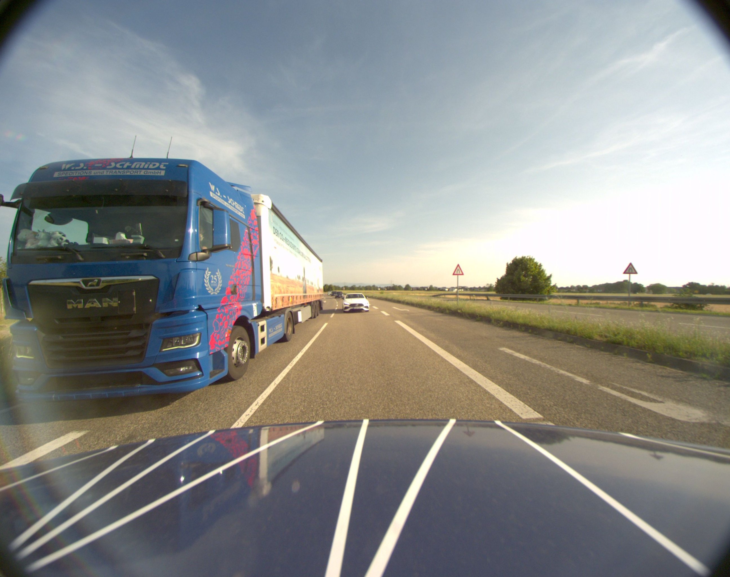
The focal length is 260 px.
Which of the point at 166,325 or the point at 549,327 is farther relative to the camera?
the point at 549,327

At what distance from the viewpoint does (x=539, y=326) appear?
8656 mm

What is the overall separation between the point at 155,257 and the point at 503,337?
9238mm

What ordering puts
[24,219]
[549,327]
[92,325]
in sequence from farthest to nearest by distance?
1. [549,327]
2. [24,219]
3. [92,325]

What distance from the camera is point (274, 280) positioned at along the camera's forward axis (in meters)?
6.80

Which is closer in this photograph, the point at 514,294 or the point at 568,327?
the point at 568,327

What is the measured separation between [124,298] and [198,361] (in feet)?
3.89

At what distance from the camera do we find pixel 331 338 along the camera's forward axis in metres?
9.26

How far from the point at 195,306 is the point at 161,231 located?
2.65 metres

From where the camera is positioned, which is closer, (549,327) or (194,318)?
(194,318)

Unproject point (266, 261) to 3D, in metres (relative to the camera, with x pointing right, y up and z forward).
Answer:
(-2.45, 0.72, 6.26)

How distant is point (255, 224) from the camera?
608 centimetres

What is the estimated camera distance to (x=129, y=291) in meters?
3.22

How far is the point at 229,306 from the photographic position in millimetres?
4462

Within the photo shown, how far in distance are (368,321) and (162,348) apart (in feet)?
36.1

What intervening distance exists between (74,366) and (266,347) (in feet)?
10.5

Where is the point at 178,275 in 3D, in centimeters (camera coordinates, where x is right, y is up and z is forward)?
(-246, 21, 336)

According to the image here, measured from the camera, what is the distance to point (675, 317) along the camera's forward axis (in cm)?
1159

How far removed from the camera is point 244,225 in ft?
18.0

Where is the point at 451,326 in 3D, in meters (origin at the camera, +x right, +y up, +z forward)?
(3.62, -1.52, 10.98)

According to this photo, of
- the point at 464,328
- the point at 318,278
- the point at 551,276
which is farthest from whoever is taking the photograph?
the point at 551,276

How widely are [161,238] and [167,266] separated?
8.83ft

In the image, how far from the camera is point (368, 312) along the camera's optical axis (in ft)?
61.0
